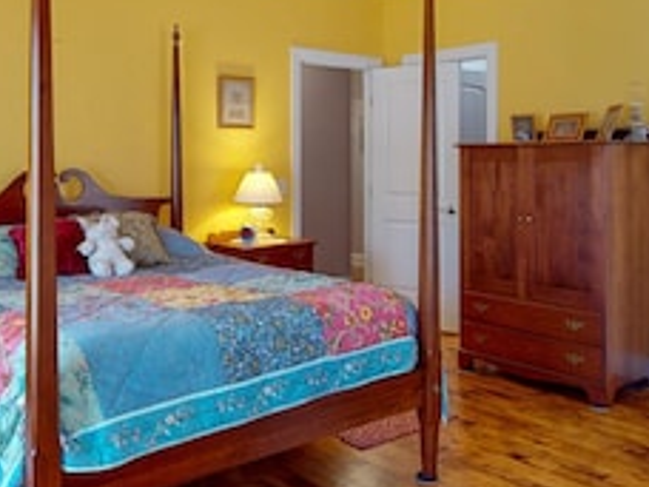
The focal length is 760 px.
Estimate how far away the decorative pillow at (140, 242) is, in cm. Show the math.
Edges: (132, 210), (151, 267)
Real size: about 32.7 cm
Size in pixels = sqrt((151 - 132)^2 + (267 - 210)^2) = 60 px
Depth = focal length * real size / size in pixels = 760 * 32.7 / 60 = 414.2 cm
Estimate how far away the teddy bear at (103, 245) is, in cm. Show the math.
Edges: (107, 213), (107, 278)
Real size: about 32.3 cm
Size in pixels = 278 - 213 = 65 px
Depth = focal length * real size / size in pixels = 760 * 32.3 / 65 = 377.7 cm
